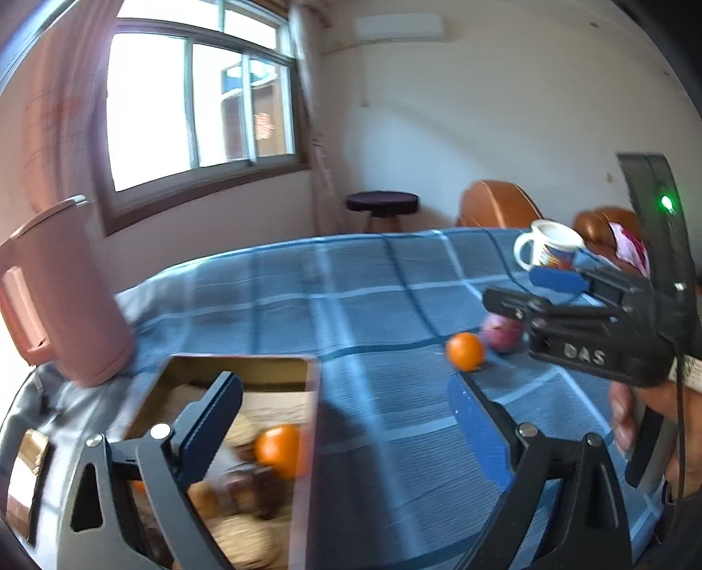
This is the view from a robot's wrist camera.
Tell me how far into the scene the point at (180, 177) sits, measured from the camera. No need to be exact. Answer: 1.06 meters
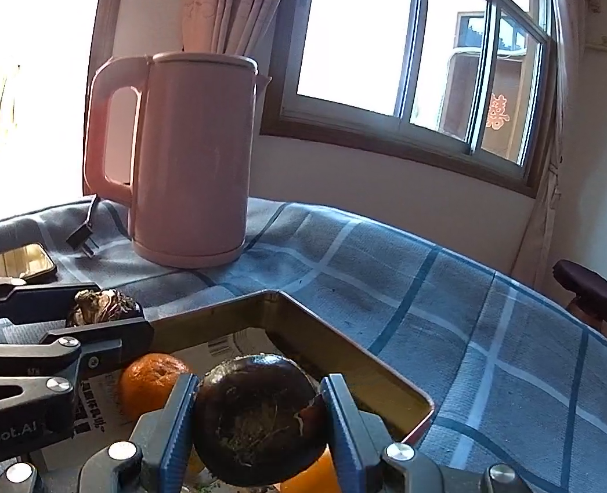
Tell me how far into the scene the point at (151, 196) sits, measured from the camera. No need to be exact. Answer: 0.35 meters
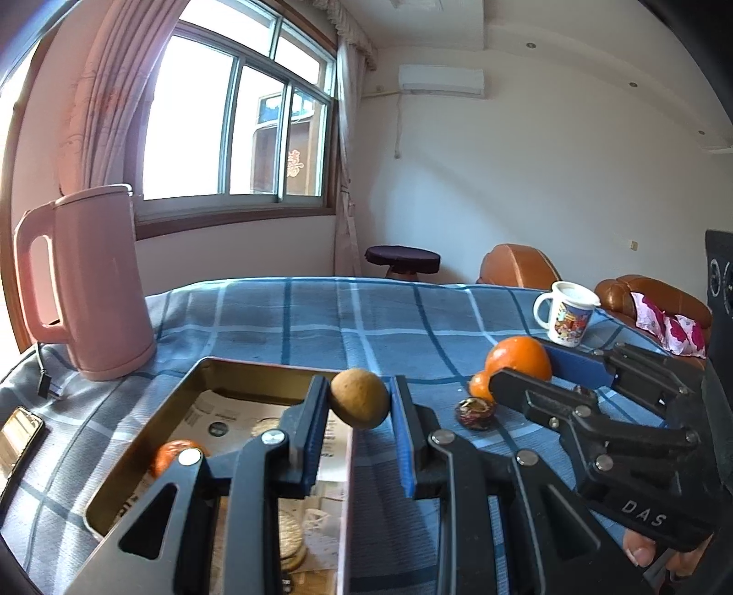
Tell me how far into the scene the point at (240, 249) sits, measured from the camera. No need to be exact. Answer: 1.39 meters
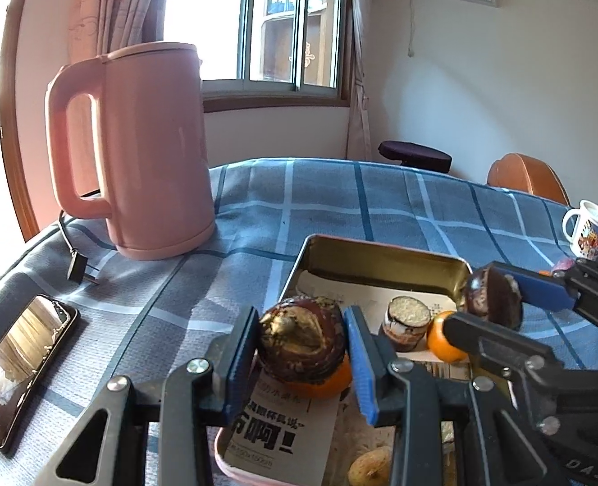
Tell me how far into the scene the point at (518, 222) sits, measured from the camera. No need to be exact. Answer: 0.37 meters
